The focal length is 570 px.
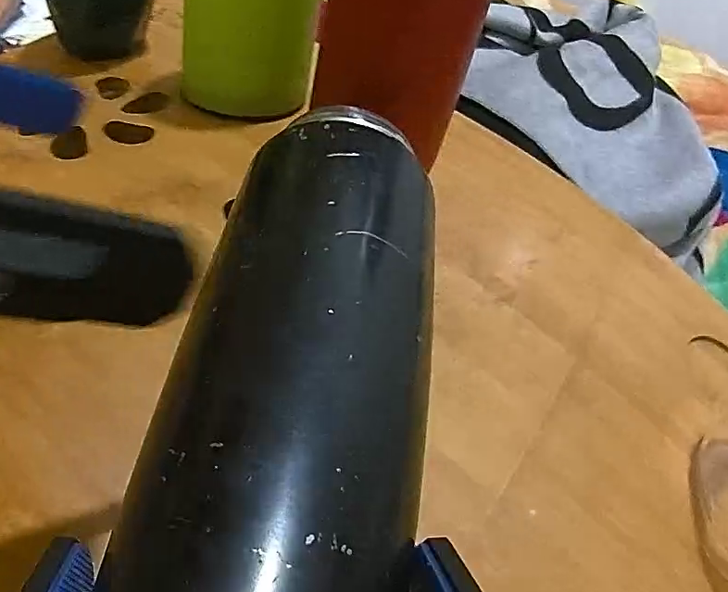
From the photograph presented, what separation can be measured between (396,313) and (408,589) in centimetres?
5.9

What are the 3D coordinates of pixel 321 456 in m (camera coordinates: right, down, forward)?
(-0.007, 0.028, 0.096)

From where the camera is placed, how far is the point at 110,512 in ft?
0.448

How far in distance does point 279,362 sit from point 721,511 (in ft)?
0.680

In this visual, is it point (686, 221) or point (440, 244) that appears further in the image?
point (686, 221)

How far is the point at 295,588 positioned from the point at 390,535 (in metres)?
0.023

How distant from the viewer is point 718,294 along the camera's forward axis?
0.484 metres

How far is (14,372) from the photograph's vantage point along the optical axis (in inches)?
6.11

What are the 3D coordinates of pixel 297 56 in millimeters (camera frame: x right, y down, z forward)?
(-26, -116, 258)

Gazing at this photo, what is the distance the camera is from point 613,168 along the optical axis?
1.423ft

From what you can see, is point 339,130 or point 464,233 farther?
point 464,233

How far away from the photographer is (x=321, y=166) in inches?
5.99

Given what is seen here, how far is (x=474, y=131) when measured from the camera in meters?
0.319

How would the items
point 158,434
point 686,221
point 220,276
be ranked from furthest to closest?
1. point 686,221
2. point 220,276
3. point 158,434

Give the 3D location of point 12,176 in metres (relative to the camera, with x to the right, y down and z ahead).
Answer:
(-0.149, -0.059, 0.214)

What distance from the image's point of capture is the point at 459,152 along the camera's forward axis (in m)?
0.298

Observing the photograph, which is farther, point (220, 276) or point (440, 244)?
point (440, 244)

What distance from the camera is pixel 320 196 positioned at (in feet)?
0.469

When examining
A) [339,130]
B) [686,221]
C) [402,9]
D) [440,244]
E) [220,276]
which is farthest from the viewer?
[686,221]

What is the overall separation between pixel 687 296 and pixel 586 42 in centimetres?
33.3

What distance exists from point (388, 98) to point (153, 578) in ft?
0.624

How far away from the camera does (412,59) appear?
0.670ft

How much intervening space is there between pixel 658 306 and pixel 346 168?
0.195 m
